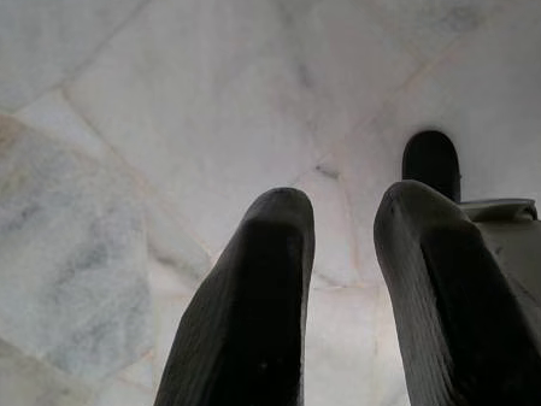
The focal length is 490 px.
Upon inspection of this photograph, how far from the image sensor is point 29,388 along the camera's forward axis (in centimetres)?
82.4

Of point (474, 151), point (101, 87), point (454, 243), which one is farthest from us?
point (101, 87)

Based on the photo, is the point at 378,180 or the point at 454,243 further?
the point at 378,180

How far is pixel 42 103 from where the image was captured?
738mm

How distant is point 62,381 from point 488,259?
865 mm

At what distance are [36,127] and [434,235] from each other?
777 millimetres

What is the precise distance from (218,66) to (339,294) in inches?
14.01

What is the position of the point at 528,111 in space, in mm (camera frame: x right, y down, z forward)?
(333, -118, 607)

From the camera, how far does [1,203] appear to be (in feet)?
2.549

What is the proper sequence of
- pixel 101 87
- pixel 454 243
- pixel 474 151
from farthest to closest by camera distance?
pixel 101 87, pixel 474 151, pixel 454 243

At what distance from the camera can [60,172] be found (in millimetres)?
749

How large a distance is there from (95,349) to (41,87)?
40.2 centimetres

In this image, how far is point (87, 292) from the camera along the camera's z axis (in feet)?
2.530

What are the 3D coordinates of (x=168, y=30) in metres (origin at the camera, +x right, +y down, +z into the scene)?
(-0.142, -0.240, 0.681)

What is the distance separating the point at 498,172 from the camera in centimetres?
62.3

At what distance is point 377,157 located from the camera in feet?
2.138

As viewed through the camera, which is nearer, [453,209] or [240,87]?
[453,209]

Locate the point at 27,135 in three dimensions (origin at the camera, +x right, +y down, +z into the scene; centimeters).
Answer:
(-35.9, -10.1, 75.1)

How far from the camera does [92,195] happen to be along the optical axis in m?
0.744

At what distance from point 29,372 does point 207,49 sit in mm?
575

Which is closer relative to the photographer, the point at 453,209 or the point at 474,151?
the point at 453,209

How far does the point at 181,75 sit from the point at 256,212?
632 mm

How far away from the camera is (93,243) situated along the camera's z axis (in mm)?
756
